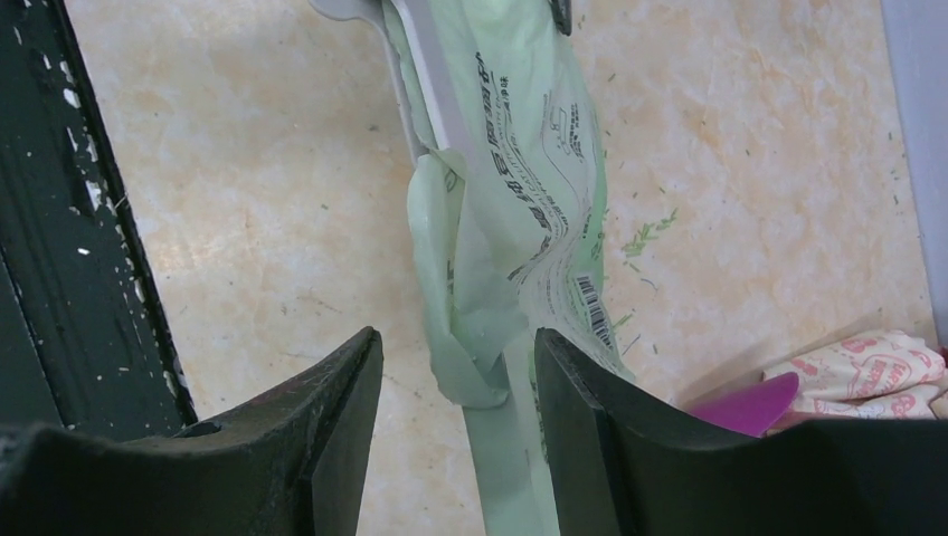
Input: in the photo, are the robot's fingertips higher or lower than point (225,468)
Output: Higher
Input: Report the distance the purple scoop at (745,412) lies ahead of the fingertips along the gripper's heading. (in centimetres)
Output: 8.1 centimetres
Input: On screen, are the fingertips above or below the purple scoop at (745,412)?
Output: Above
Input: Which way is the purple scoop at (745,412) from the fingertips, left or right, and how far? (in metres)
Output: Right 0.222 metres
